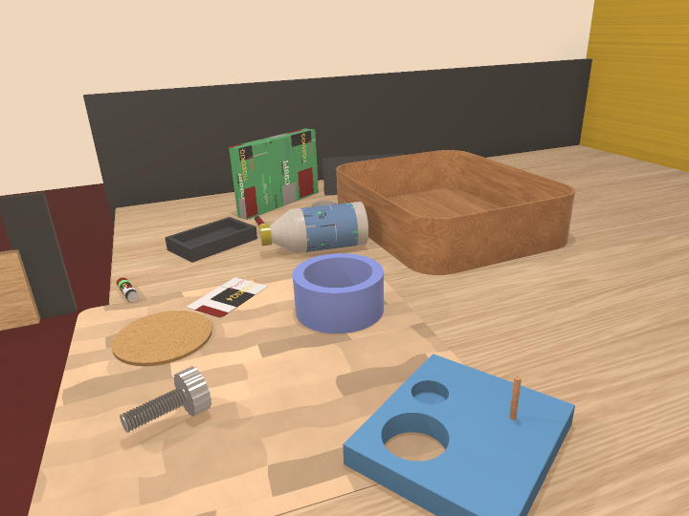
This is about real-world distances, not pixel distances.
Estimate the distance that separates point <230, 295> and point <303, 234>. About 138 millimeters
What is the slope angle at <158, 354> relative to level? About 0°
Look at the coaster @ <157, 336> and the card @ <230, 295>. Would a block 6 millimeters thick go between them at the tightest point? Yes
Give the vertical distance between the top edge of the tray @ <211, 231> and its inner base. About 14 millimeters
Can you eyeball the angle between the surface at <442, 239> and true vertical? About 0°
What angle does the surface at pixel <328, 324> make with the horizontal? About 90°
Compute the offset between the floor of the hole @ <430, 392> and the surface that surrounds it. About 12 millimeters
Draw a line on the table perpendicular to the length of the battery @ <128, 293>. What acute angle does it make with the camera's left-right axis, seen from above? About 34°
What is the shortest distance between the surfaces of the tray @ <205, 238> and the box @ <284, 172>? About 43 millimeters
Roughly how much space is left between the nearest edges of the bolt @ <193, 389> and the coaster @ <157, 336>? About 62 millimeters
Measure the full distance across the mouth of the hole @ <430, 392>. About 30 millimeters
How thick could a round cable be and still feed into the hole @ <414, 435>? About 49 millimeters
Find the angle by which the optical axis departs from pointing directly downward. About 66°
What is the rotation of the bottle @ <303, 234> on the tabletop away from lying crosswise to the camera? About 14°
